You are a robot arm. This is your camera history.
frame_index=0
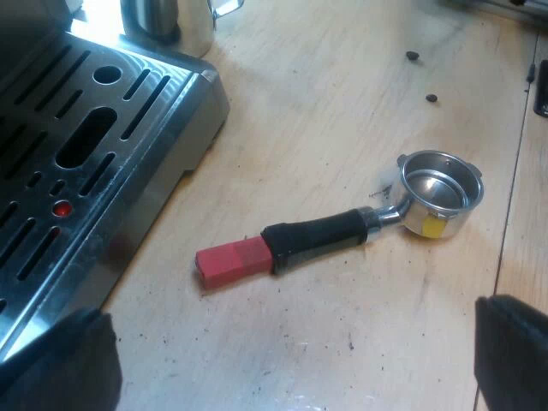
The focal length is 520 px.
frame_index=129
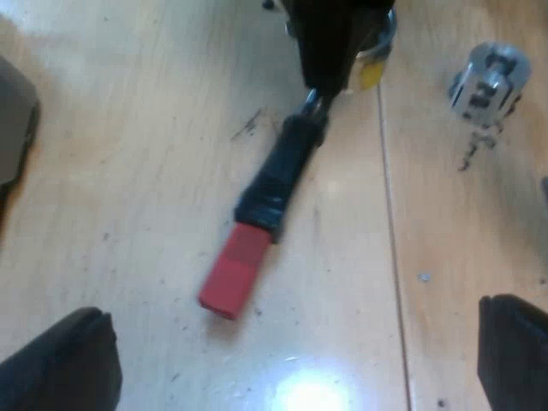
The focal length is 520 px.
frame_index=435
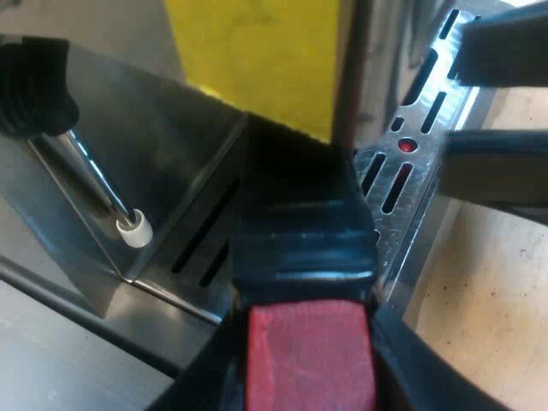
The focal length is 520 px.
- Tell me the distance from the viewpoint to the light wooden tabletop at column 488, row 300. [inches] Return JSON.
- {"estimate_in": 12.0}
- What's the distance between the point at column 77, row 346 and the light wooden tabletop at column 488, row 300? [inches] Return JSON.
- {"estimate_in": 8.8}
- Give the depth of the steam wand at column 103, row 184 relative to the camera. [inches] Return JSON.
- {"estimate_in": 7.8}
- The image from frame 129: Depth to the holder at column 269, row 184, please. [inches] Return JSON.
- {"estimate_in": 11.6}
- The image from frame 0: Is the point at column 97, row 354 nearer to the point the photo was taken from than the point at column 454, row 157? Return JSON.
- {"estimate": true}
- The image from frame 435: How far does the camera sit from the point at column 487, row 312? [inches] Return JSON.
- {"estimate_in": 11.9}
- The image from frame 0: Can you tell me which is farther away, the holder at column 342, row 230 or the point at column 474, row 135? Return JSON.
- {"estimate": "point at column 474, row 135"}
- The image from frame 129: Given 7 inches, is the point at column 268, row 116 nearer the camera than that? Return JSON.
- {"estimate": false}
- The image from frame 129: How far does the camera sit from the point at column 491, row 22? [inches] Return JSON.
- {"estimate_in": 16.0}
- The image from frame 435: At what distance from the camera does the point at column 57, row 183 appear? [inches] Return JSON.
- {"estimate_in": 7.5}
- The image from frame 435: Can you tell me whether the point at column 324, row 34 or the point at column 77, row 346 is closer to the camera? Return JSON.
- {"estimate": "point at column 324, row 34"}
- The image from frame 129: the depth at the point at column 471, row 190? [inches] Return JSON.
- {"estimate_in": 13.3}
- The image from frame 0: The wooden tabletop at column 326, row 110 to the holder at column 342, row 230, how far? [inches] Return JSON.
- {"estimate_in": 5.6}
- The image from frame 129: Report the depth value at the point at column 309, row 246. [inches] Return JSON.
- {"estimate_in": 12.6}
